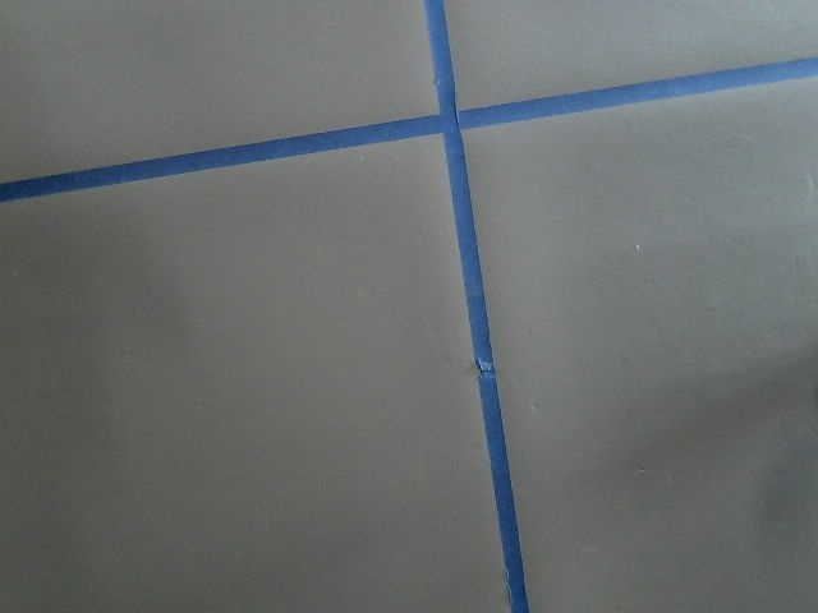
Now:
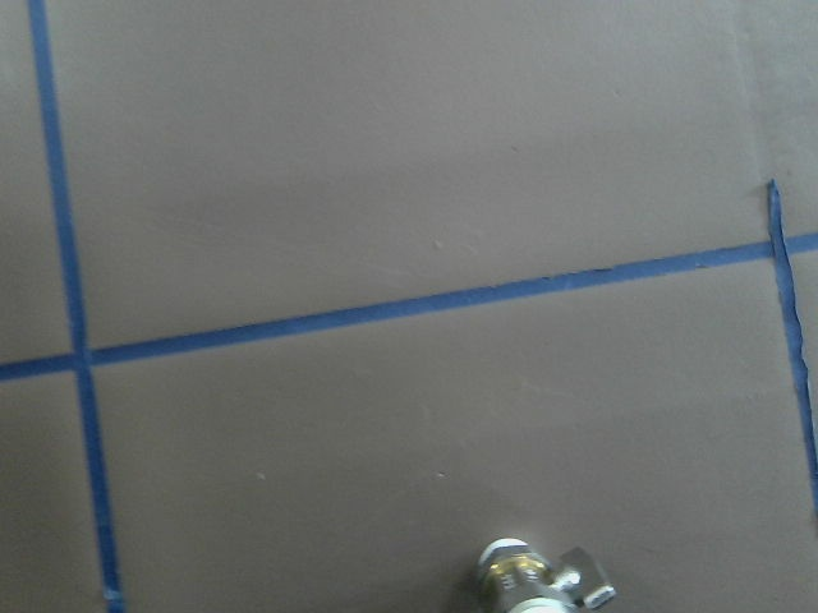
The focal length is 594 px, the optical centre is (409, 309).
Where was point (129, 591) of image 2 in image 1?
[502, 363]
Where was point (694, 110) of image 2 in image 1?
out of view
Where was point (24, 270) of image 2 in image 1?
[387, 23]
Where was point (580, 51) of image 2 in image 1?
out of view
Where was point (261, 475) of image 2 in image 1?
[640, 244]
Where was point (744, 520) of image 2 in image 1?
out of view
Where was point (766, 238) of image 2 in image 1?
out of view
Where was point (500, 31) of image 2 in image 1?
out of view
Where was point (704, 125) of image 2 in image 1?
out of view
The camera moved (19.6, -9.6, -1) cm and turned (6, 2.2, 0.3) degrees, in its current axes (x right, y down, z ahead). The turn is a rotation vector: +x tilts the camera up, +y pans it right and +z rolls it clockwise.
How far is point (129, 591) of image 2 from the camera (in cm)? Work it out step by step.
Match in image 1: (502, 363)
Lens distortion: small
With the camera's turn undone = (502, 363) rotated by (-6, -2.2, -0.3) degrees = (480, 426)
Disparity in x = 480 - 129 = 351 px
Pixels from centre = 480 - 409 = 71 px
Depth = (focal length · move right - pixels from centre · move ahead) / disparity = (594 · 19.6 - 71 · (-1)) / 351 = (11642.4 - (-71)) / 351 = 11713.4 / 351 = 33.4 cm
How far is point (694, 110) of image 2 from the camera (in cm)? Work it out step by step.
Match in image 1: out of view, so can't triangulate
Depth ≈ 34.9 cm
